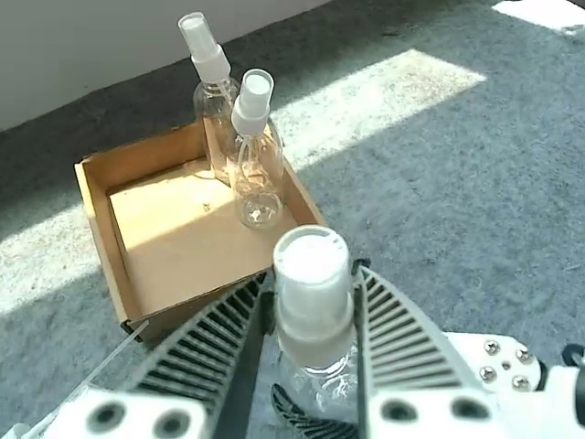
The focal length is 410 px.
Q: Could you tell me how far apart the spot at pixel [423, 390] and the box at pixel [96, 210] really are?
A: 29.2 cm.
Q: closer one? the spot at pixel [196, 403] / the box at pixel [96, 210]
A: The spot at pixel [196, 403].
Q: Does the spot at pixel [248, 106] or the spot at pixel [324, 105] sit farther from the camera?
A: The spot at pixel [324, 105].
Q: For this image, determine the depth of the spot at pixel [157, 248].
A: 33.3 cm.
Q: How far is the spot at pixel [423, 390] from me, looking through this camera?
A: 8.0 cm.
